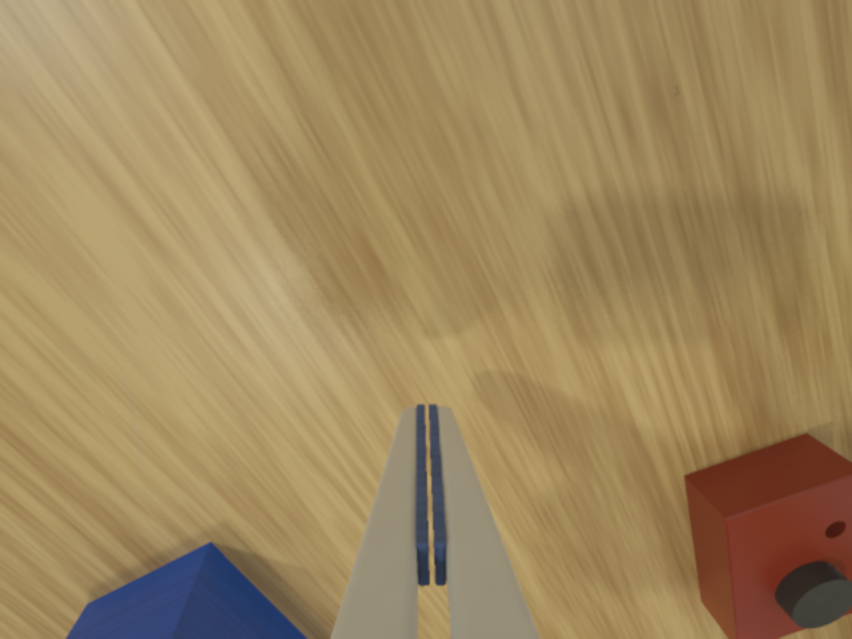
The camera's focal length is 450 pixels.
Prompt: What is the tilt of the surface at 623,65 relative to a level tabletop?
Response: approximately 0 degrees

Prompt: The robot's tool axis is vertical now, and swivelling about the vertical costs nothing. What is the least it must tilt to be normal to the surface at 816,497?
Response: approximately 1 degree

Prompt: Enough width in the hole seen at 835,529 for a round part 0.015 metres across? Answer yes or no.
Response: no

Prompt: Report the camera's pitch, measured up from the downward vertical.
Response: approximately 22 degrees

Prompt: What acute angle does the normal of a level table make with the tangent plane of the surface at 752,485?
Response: approximately 0 degrees

